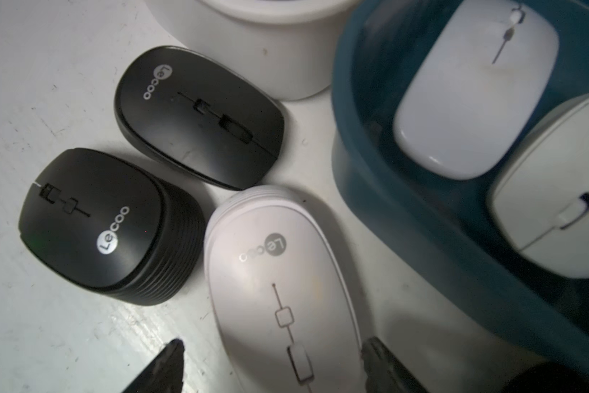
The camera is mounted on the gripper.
To set a sponge in the opposite half of the image from the part of the teal bin seen at column 544, row 313, should the robot put it in the right or left half?
Answer:
Left.
If something struck the teal bin seen at column 544, row 313 on its right as seen in the photo, would the teal bin seen at column 544, row 313 move toward the middle or the edge of the frame?
Answer:
The middle.
If you cropped inward from the left edge of this photo, which would be cut off first, the black mouse seen at column 195, row 117 or the white mouse seen at column 285, row 319?
Answer:
The black mouse.
Seen from the camera, in which direction would pushing the white mouse seen at column 285, row 319 sideways first bring it nearer to the black mouse seen at column 195, row 117: left or right?
Answer:
Left.
Suppose a haze effect is added that grows stronger toward the top of the picture; which of the white mouse seen at column 285, row 319 or the black mouse seen at column 195, row 117 looks hazier?
Answer:
The black mouse.
